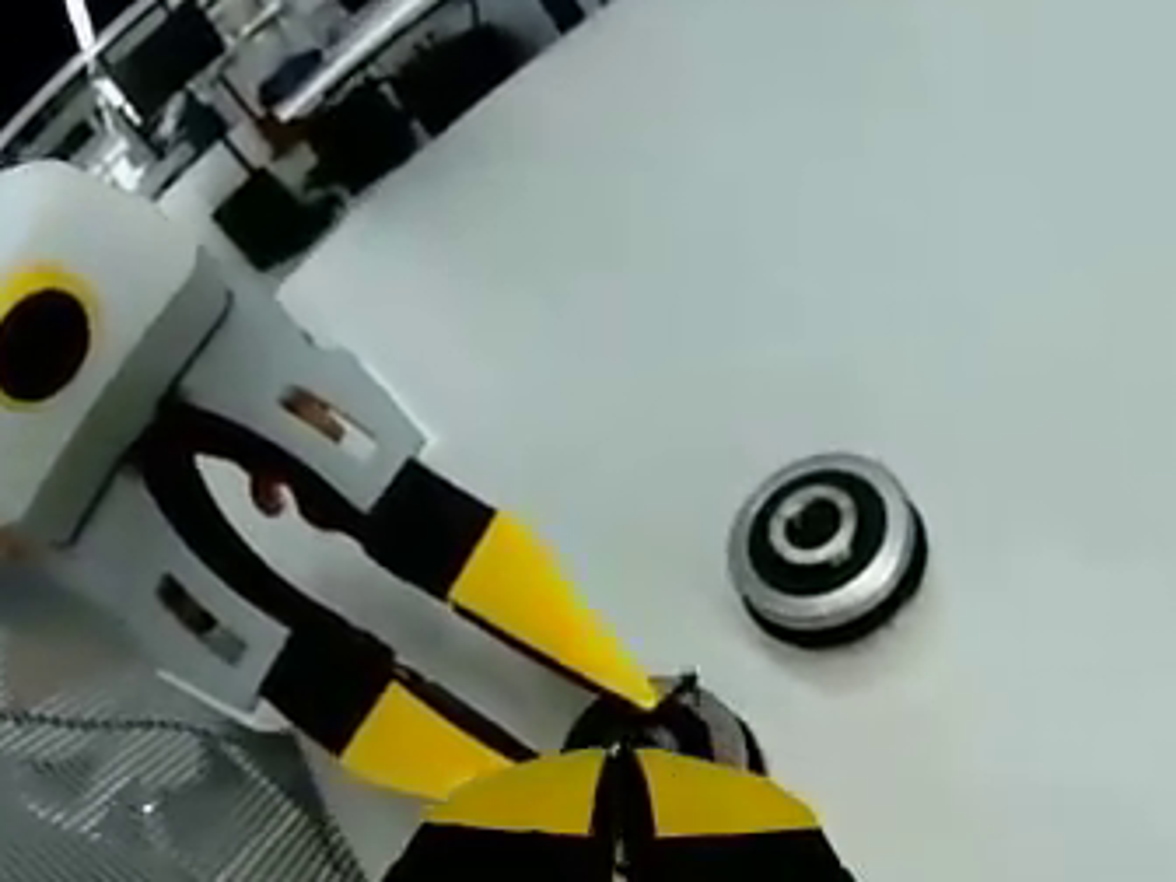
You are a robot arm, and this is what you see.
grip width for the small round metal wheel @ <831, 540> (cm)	4.1
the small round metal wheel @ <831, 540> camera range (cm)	15.0
